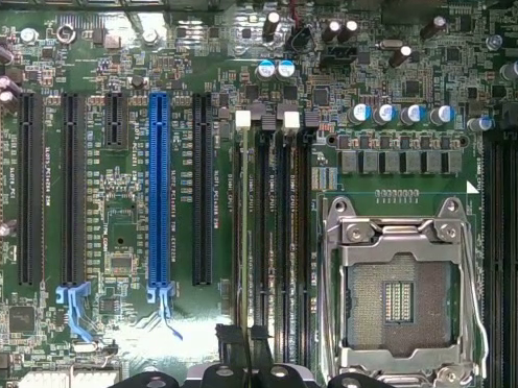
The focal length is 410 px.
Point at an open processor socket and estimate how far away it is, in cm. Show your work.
Location: (403, 296)
Edges: (318, 300), (477, 302)
Size in pixels = sqrt((477 - 318)^2 + (302 - 300)^2) = 159 px
Actual size: about 7.9 cm
Depth = focal length * actual size / size in pixels = 410 * 7.9 / 159 = 20.4 cm
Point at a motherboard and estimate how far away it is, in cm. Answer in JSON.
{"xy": [124, 244], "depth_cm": 19.8}
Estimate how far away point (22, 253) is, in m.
0.193
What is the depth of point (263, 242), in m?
0.198
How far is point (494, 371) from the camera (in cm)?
20.0
